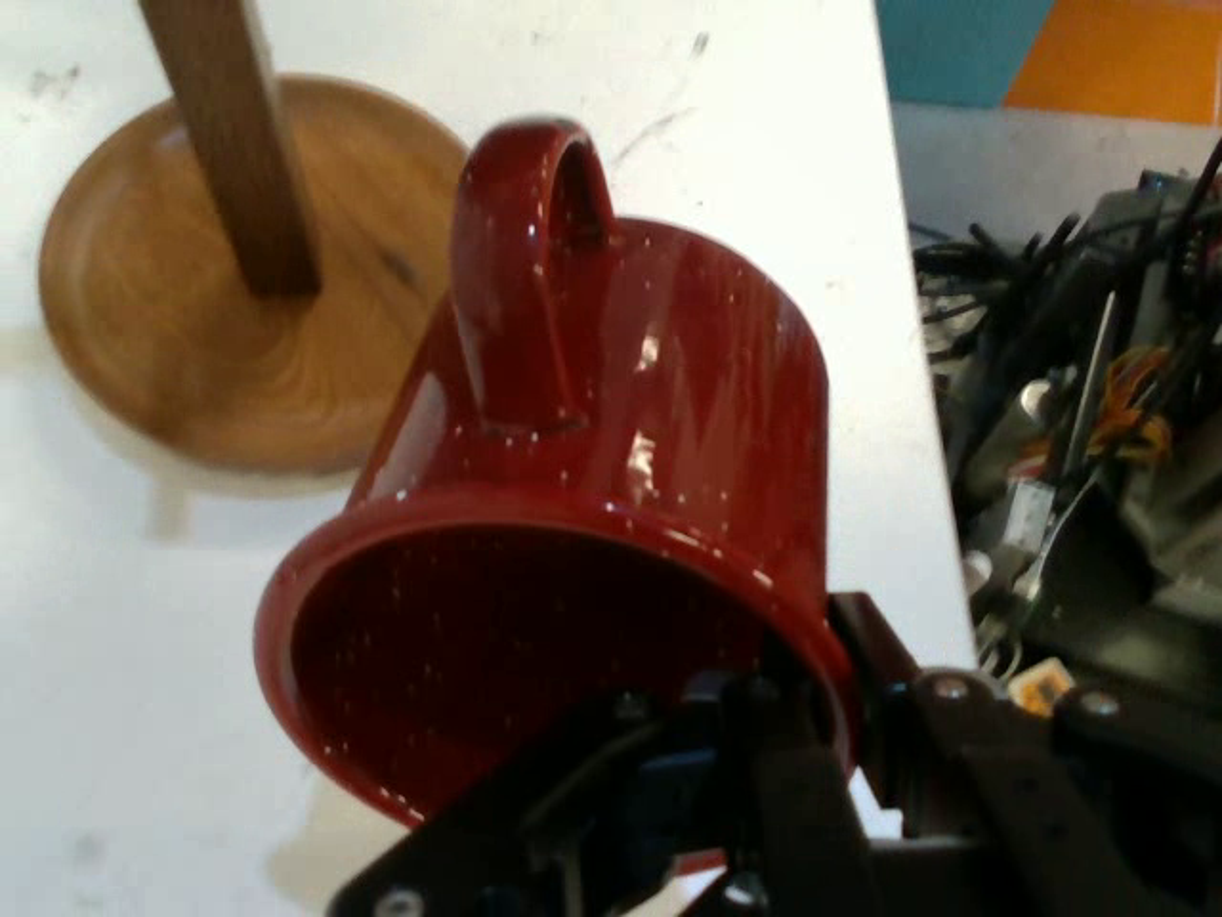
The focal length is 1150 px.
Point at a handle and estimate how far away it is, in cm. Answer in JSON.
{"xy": [210, 42], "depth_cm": 26.9}
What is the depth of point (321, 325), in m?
0.37
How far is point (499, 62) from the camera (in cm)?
43.6
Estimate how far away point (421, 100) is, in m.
0.43
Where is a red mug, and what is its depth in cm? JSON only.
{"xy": [583, 514], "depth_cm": 14.1}
